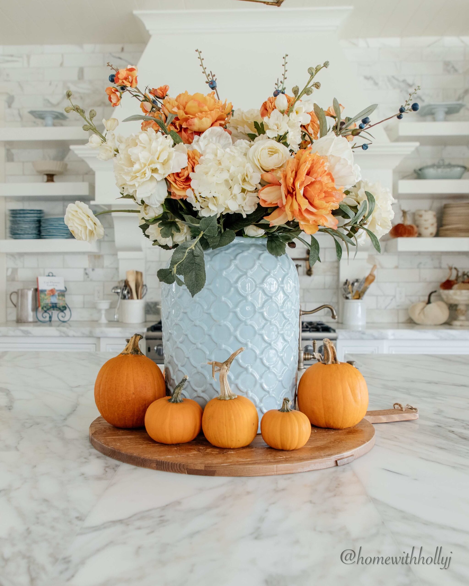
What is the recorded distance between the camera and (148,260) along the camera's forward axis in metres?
3.56

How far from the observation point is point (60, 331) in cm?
305

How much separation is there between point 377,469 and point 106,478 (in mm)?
388

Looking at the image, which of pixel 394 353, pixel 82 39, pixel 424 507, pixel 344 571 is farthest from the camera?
pixel 82 39

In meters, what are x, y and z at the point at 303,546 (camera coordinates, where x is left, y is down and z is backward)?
(-0.07, 0.26, -0.48)

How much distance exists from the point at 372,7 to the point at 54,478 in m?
3.53

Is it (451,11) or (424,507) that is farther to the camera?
(451,11)

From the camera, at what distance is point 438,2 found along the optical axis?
122 inches

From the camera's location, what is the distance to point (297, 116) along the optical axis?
691 millimetres

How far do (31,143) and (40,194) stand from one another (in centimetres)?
44

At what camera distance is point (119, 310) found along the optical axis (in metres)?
3.27

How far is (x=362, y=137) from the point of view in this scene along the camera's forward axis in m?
0.81

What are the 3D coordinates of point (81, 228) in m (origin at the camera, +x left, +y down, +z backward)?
(0.25, -0.10, -0.75)

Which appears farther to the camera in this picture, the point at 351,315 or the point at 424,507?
the point at 351,315

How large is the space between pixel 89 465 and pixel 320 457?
344 mm

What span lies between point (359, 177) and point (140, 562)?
58 cm

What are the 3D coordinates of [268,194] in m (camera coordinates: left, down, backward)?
(-0.05, -0.14, -0.65)

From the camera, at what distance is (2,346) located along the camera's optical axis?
3088 mm

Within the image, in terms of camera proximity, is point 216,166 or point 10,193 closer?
point 216,166

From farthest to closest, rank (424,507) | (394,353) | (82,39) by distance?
(82,39) > (394,353) > (424,507)

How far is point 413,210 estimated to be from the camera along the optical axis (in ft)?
11.7

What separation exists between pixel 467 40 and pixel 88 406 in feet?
13.0

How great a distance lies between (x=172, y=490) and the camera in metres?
0.61
